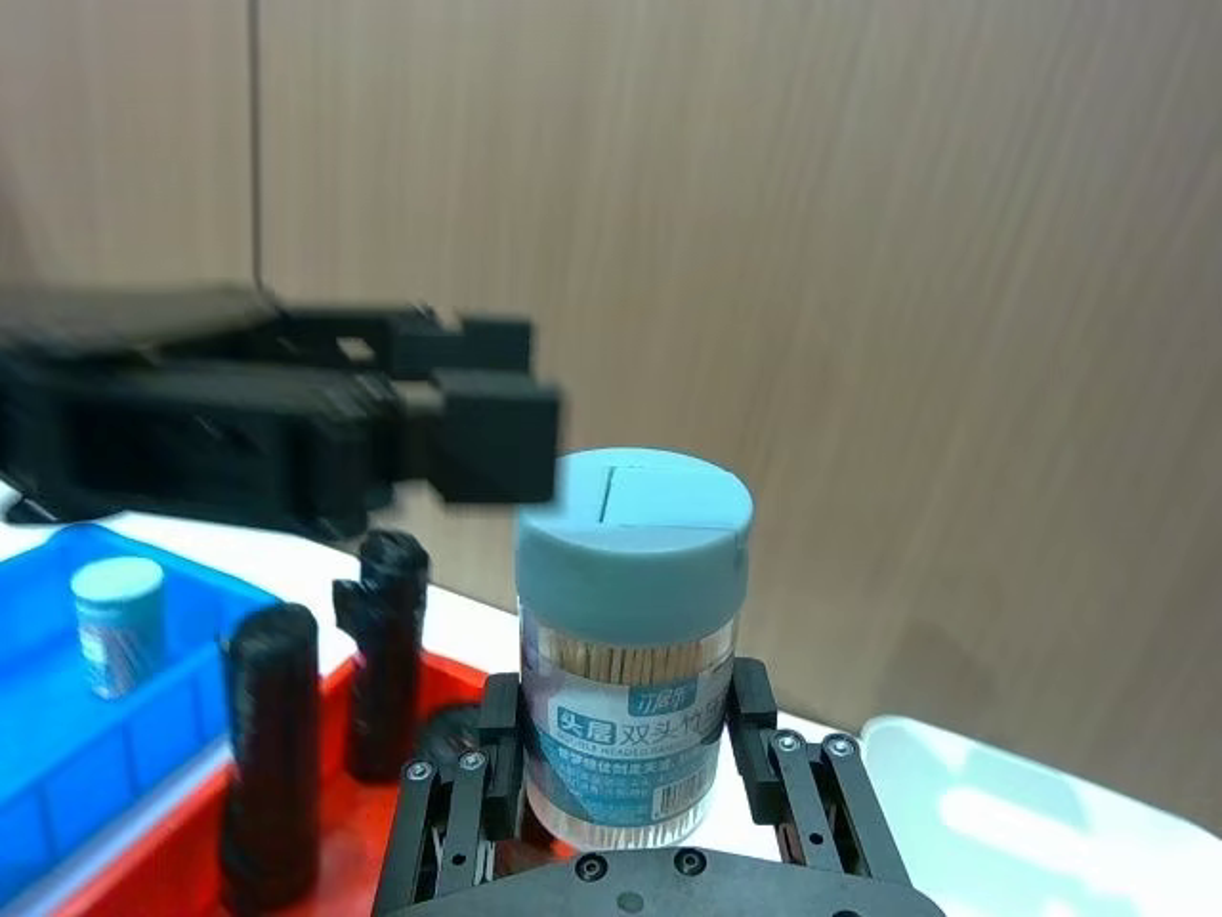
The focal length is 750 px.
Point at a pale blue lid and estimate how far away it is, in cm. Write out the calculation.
Position in the image: (634, 558)
Edges: (518, 539), (745, 554)
Size in pixels = √((745 − 518)² + (554 − 539)²) = 227 px
Physical size ≈ 4.0 cm
Distance from the camera = focal length × physical size / size in pixels = 750 × 4.0 / 227 = 13.2 cm
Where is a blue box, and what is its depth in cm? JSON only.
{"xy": [83, 755], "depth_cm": 37.4}
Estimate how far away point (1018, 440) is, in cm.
47.6
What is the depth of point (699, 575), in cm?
12.6
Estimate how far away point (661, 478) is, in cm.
14.3
